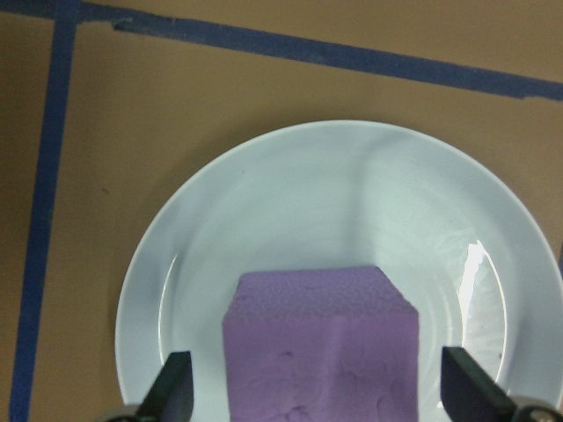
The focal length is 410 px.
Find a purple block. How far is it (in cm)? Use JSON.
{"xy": [317, 343], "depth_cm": 14.4}
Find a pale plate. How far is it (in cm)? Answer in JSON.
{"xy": [291, 202], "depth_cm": 19.2}
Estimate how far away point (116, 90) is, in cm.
19.0
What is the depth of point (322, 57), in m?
0.190
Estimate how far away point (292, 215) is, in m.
0.193
